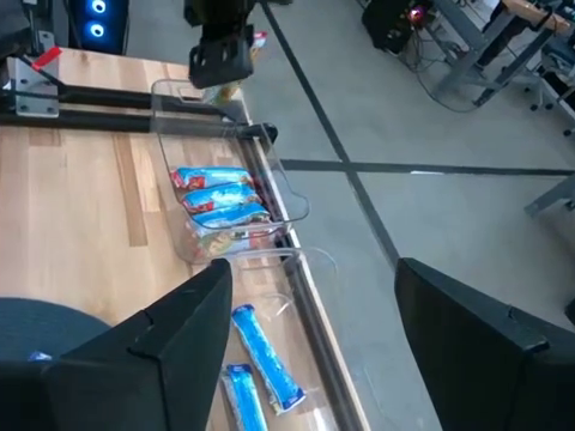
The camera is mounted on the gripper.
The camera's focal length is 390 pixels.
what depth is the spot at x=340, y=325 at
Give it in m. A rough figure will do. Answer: 0.56 m
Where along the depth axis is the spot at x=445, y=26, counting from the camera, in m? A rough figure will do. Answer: 3.30 m
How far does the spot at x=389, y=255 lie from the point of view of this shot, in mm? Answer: 1931 mm
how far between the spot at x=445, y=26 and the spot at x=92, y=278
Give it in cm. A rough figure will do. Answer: 366 cm
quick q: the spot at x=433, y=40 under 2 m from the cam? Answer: nope
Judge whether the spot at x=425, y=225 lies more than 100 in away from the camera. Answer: nope
